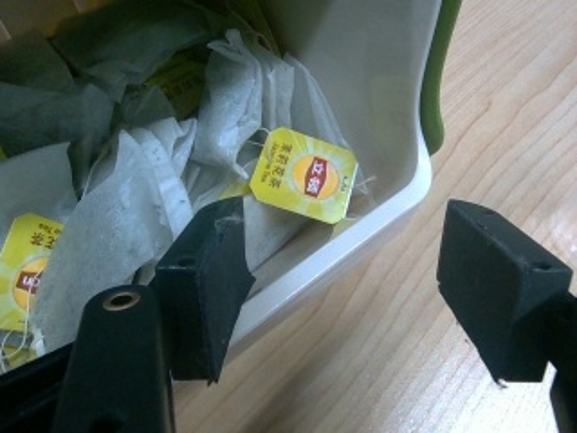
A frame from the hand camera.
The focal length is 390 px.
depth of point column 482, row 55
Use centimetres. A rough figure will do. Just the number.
25
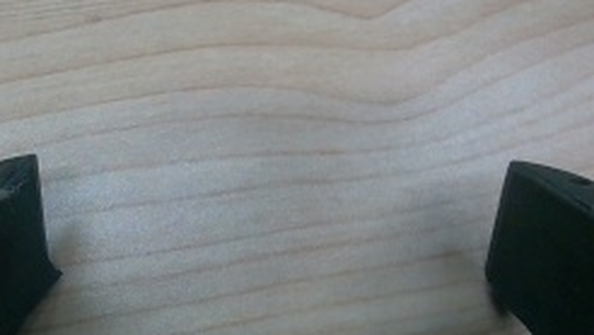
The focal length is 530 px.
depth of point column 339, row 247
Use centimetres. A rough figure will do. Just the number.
12
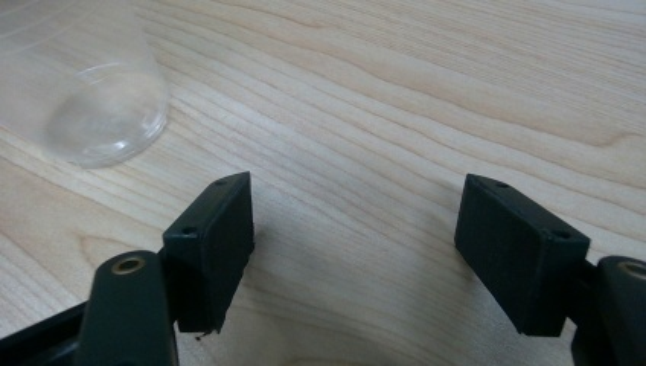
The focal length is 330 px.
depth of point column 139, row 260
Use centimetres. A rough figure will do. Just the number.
6
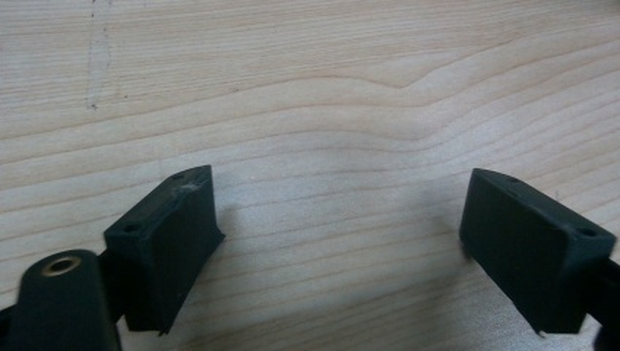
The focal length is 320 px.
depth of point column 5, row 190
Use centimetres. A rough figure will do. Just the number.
12
